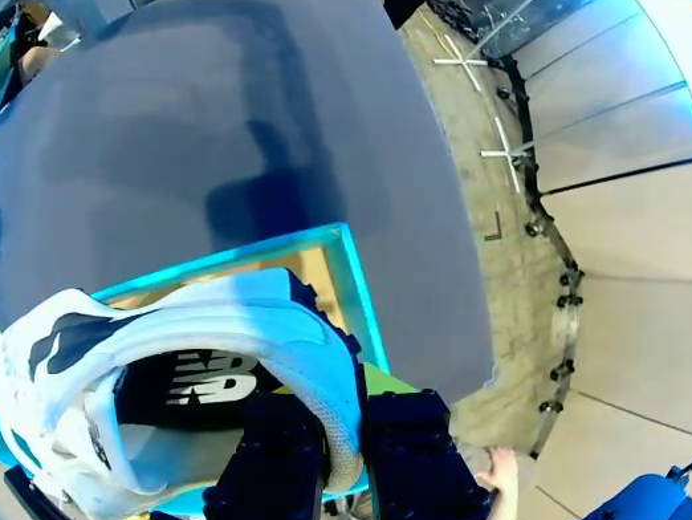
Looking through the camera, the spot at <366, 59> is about 16 inches away.
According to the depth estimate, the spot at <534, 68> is 45 inches from the camera.
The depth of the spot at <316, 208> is 15 inches.
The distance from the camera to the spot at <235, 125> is 14 inches.
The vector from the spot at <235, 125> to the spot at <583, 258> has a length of 73 inches.
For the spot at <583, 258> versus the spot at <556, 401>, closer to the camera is the spot at <583, 258>.
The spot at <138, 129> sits 13 inches from the camera.
